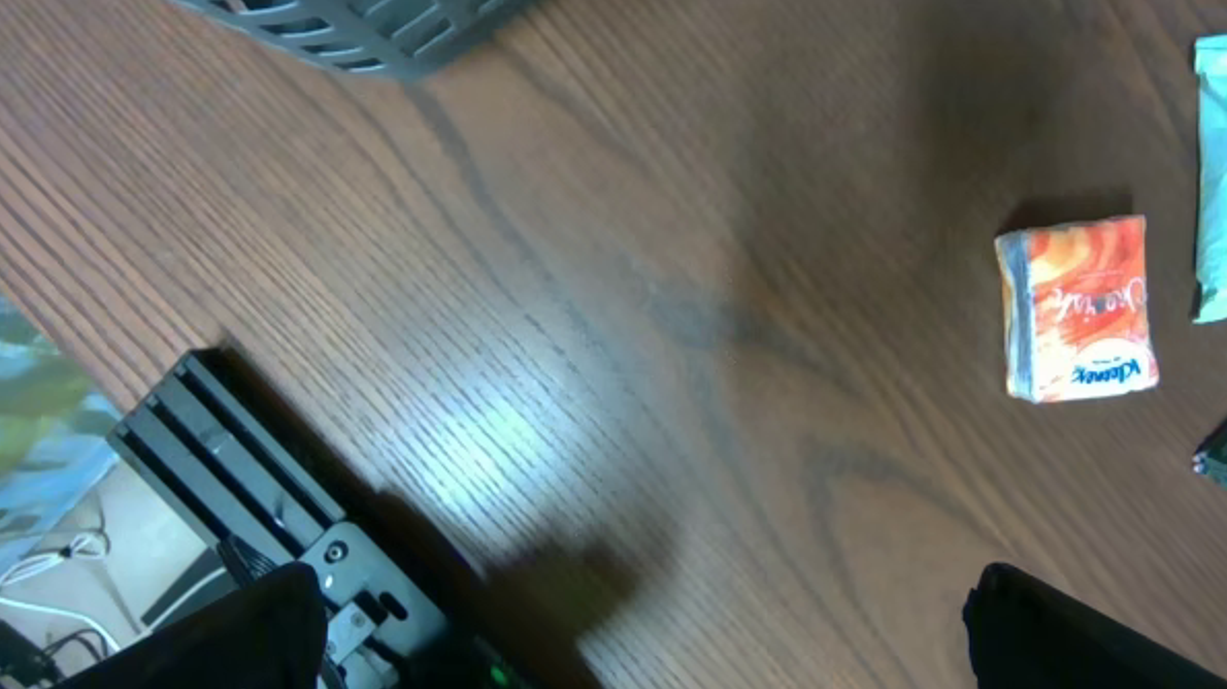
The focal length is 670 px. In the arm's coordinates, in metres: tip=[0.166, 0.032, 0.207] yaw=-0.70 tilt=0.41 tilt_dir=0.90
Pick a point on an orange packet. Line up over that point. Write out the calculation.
Orange packet: pixel (1073, 265)
Spot straight below the gripper: (644, 416)
Offset right in the image ≈ 0.173 m
Offset up in the image ≈ 0.068 m
Image right, in the arm's axes = (cos(yaw), sin(yaw)) = (cos(-0.70), sin(-0.70)) = (0.765, -0.644)
Image up, in the arm's axes = (-sin(yaw), cos(yaw)) = (0.644, 0.765)
Move = offset right × image right + offset up × image up = 0.173 × (0.765, -0.644) + 0.068 × (0.644, 0.765) = (0.176, -0.059) m
Target = tip + move = (0.166, 0.032) + (0.176, -0.059) = (0.342, -0.027) m
Distance to move = √(0.176² + (-0.059)²) = 0.186 m
Already lined up (within 0.02 m)? 0.186 ≥ 0.02, so no
